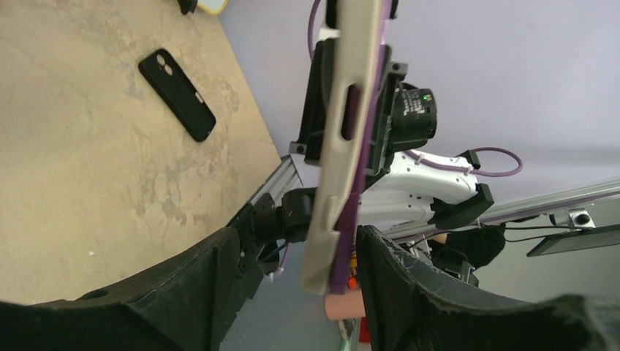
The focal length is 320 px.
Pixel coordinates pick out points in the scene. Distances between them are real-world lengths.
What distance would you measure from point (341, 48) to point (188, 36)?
59.7 cm

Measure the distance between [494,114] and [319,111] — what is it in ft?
1.980

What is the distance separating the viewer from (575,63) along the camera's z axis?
24.42 inches

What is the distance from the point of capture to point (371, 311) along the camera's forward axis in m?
0.112

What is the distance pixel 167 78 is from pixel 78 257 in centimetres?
29.9

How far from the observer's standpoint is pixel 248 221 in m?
0.585

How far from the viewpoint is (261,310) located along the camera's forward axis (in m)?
0.562

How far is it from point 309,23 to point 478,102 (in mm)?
405

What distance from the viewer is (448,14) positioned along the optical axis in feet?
2.083

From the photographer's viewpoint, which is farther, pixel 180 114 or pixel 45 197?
pixel 180 114

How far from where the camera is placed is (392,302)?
84 millimetres

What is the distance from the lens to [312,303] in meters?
0.762

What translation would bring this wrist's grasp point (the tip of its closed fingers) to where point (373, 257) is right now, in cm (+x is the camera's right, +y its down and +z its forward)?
(2.8, 0.2, -4.0)

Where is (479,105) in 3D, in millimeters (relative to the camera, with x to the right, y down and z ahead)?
(366, -162, 694)

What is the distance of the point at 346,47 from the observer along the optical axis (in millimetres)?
96

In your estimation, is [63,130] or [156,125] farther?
[156,125]

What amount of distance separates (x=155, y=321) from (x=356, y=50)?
0.089 meters

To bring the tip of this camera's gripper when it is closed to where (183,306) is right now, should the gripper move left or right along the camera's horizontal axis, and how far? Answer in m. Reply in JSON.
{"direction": "left", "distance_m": 0.027}

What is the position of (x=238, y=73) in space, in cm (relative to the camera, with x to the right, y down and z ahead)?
(-17.7, -24.5, 73.1)

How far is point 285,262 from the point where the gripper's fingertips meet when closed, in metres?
0.567

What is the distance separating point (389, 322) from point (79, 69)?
17.47 inches

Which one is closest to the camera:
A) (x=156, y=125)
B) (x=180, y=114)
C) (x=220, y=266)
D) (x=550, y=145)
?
(x=220, y=266)

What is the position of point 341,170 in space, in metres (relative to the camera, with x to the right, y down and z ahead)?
(0.009, -0.003, 0.108)

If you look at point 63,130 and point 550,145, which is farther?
point 550,145

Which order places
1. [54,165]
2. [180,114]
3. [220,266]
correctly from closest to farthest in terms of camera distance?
[220,266]
[54,165]
[180,114]

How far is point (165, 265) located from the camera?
0.093 metres

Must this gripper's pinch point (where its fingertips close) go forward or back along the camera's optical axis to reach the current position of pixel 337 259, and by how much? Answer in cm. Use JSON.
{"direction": "back", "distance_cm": 2.7}
